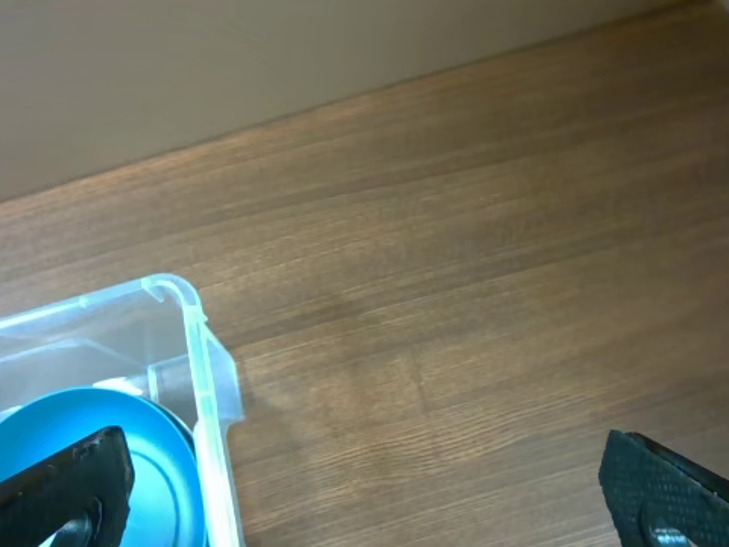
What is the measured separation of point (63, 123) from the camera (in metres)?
0.46

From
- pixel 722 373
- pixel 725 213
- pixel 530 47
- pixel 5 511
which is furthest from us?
pixel 530 47

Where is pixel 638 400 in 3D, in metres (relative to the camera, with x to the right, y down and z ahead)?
(0.231, 0.107, 0.406)

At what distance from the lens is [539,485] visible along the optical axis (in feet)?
1.27

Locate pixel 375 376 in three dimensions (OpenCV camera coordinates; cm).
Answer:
(1.0, 8.9, 43.0)

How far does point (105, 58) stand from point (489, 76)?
38.1cm

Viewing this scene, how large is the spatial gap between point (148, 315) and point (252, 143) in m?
0.25

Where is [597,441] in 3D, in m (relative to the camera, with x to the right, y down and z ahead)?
(0.191, 0.138, 0.397)

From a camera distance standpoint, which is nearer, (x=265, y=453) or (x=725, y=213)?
(x=265, y=453)

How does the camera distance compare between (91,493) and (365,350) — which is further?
(365,350)

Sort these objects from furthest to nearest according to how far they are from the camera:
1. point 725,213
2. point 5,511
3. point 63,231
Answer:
point 63,231 > point 725,213 > point 5,511

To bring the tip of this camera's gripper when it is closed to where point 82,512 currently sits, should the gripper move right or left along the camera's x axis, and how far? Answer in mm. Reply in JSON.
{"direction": "left", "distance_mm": 48}

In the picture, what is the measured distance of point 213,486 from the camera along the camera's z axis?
276 mm

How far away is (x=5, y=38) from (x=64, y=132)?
4.15 inches

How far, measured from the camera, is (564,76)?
21.19 inches

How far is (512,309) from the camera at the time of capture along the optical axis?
0.44 m

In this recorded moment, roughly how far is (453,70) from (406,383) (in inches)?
13.89

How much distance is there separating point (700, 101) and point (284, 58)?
0.44 meters

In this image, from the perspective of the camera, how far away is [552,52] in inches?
21.74

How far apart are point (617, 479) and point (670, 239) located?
448 millimetres

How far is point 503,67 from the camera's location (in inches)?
21.58

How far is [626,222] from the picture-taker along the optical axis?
0.47m

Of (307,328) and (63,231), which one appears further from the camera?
(63,231)

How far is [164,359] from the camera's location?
1.380 feet

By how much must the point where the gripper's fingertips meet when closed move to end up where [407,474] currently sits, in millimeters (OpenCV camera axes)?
(33, 129, 303)

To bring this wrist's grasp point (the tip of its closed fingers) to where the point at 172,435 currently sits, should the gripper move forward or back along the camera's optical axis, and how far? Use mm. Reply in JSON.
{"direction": "forward", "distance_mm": 268}

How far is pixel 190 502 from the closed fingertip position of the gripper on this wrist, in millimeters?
332
